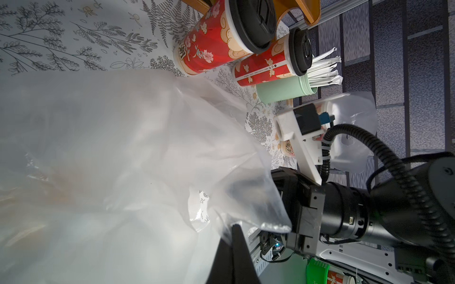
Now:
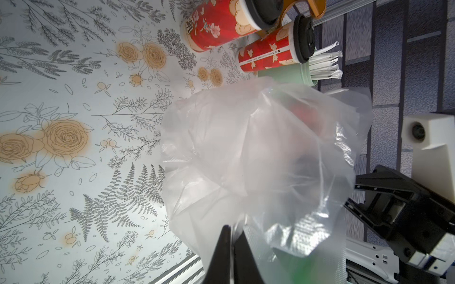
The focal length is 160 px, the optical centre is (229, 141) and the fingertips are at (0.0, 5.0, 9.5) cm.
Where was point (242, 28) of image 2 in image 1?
[235, 54]
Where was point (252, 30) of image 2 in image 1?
[245, 54]
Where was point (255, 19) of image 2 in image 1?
[247, 44]
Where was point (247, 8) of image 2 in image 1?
[239, 35]
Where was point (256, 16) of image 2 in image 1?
[248, 41]
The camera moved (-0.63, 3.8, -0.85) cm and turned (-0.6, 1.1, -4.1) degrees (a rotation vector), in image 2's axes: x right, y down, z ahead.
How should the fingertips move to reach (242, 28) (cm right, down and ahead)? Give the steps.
Match in image 1: (235, 54)
Lens distortion: small, but non-square pixels can throw off triangulation
Estimated depth ≈ 24.3 cm
Right of the camera ≈ 1.9 cm
Down from the camera ≈ -16.0 cm
From the fingertips = (right, down, depth) - fingertips = (1.9, -16.0, 24.3) - (0.0, 5.0, 9.5) = (1.9, -21.0, 14.8) cm
Would closing now pinch that exact spot? no
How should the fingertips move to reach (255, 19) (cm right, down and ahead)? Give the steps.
Match in image 1: (247, 44)
Lens distortion: small
Without the rotation = (247, 44) rotated by (0.6, -1.1, 4.1) degrees = (251, 43)
Shift in y = 43 - 19 = 24 px
Pixels from centre = 43 - 141 = -98 px
Depth = (focal length · move down - pixels from centre · move ahead) / shift = (160 · 3.8 - (-98) · (-0.85)) / 24 = (608 - 83.3) / 24 = 524.7 / 24 = 21.9 cm
Right of the camera ≈ 3.5 cm
Down from the camera ≈ -15.7 cm
From the fingertips = (right, down, depth) - fingertips = (3.5, -15.7, 21.9) - (0.0, 5.0, 9.5) = (3.5, -20.7, 12.4) cm
Would closing now pinch that exact spot? no
